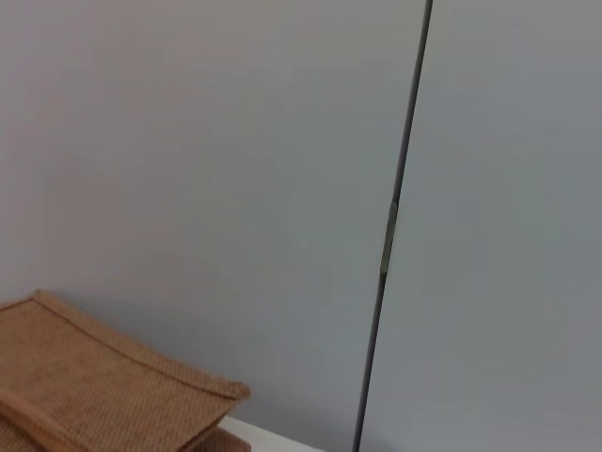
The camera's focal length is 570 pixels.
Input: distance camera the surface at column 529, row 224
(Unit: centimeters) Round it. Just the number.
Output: 32
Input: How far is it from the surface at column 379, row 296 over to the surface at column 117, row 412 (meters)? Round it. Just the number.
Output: 0.19
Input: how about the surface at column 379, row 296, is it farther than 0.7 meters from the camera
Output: No.
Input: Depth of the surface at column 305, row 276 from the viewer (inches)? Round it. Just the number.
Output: 15
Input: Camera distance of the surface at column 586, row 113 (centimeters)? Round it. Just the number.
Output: 30
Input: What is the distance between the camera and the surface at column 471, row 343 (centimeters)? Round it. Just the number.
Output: 34
